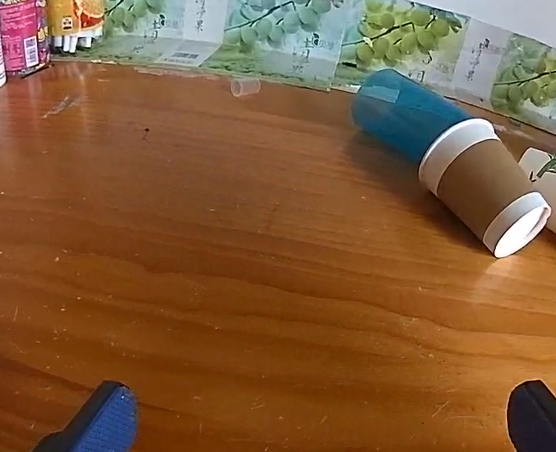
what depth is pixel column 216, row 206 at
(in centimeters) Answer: Approx. 29.6 centimeters
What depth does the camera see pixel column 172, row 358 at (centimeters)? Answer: Approx. 20.4 centimeters
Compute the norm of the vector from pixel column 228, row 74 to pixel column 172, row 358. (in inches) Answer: Approx. 14.1 inches
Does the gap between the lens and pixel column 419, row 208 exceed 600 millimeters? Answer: No
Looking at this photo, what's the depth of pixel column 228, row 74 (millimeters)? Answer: Approx. 476 millimeters
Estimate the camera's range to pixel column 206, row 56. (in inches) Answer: Approx. 20.4 inches
